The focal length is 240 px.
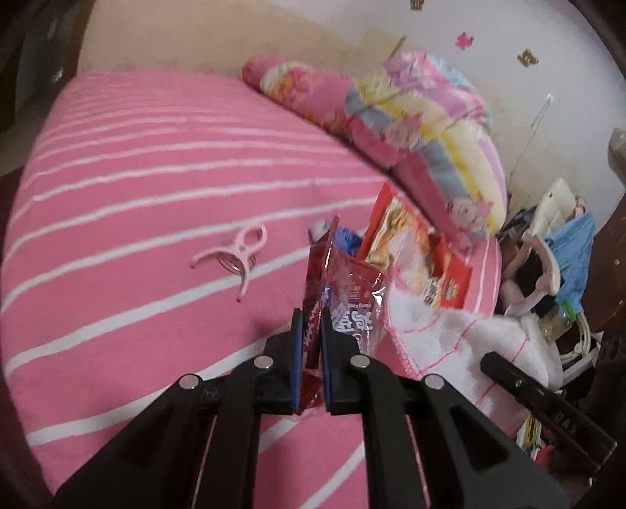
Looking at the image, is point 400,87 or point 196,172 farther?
point 400,87

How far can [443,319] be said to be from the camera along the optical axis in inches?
7.40

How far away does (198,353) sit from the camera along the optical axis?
0.520ft

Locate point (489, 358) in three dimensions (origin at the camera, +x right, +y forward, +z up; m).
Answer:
(0.135, 0.133, -0.078)

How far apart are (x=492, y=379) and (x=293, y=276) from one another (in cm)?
21.6

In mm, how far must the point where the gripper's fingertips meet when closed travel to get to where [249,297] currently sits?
102

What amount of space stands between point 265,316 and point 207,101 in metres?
0.62

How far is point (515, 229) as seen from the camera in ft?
3.68

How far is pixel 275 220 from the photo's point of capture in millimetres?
304

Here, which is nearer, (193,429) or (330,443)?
(193,429)

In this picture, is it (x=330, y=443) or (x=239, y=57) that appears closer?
(x=330, y=443)

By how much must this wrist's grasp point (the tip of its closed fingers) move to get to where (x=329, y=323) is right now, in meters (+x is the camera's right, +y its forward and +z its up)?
(0.008, -0.027, 0.005)

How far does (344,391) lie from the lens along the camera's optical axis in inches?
2.67

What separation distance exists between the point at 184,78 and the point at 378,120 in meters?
0.74

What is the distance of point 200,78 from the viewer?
697 mm

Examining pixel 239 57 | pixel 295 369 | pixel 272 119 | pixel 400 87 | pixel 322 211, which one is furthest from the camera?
pixel 239 57

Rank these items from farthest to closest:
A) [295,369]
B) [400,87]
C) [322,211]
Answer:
1. [400,87]
2. [322,211]
3. [295,369]

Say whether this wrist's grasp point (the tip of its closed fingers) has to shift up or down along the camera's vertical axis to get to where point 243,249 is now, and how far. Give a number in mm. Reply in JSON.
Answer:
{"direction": "up", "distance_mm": 41}

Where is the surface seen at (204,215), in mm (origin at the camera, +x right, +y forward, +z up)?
(-122, 254, 46)

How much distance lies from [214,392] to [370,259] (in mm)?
240

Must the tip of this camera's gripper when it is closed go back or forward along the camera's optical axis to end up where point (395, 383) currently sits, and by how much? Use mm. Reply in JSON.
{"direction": "back", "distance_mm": 66}

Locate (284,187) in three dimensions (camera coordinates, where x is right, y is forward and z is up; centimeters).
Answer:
(-4.2, 36.9, 10.8)

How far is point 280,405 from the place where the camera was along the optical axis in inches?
2.50

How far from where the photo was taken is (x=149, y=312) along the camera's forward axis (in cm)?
15.7

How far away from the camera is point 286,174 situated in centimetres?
40.0

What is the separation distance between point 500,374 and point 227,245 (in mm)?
273

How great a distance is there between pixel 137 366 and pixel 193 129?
1.379 feet
